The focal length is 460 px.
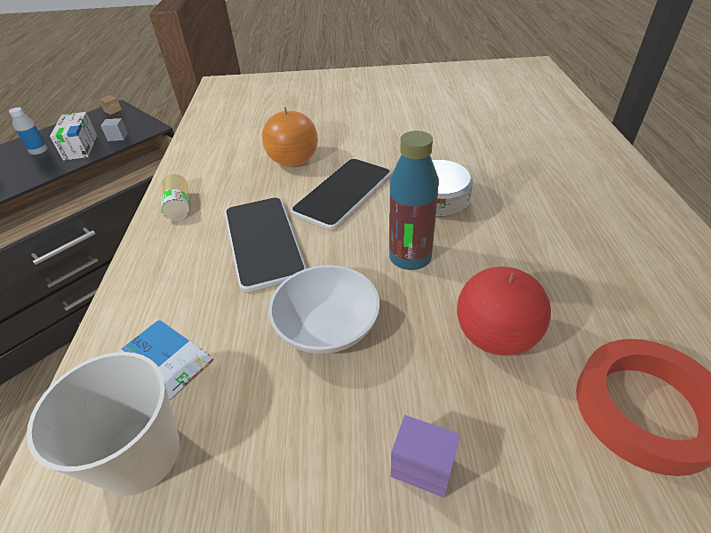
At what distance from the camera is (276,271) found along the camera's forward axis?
510mm

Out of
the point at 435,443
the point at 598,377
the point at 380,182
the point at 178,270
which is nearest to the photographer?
the point at 435,443

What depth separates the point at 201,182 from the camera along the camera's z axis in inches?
25.99

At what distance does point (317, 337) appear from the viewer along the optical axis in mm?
448

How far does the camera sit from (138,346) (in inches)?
17.85

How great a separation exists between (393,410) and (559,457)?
13.4cm

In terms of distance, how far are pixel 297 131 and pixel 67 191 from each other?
3.311ft

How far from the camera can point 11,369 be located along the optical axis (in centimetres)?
132.1

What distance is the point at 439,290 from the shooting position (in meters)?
0.490

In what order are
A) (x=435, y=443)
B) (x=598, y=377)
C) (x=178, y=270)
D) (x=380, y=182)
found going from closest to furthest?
(x=435, y=443)
(x=598, y=377)
(x=178, y=270)
(x=380, y=182)

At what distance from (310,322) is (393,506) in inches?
7.39

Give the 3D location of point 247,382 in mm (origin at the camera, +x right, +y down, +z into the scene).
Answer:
(-98, 106, 419)

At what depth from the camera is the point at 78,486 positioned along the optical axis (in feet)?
1.177

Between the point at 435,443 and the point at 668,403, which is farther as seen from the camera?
the point at 668,403

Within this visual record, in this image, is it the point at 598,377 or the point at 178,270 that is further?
the point at 178,270

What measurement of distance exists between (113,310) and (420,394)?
1.095ft

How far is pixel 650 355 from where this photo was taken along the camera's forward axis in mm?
393

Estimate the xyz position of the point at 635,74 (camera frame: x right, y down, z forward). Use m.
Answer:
(0.877, -0.604, 1.442)

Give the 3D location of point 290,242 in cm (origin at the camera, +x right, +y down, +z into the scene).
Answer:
(-7.7, -2.9, 54.5)

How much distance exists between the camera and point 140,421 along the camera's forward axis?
39.2 centimetres

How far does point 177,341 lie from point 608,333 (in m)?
0.419

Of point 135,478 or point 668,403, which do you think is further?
point 668,403

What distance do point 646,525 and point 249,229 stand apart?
1.547 ft
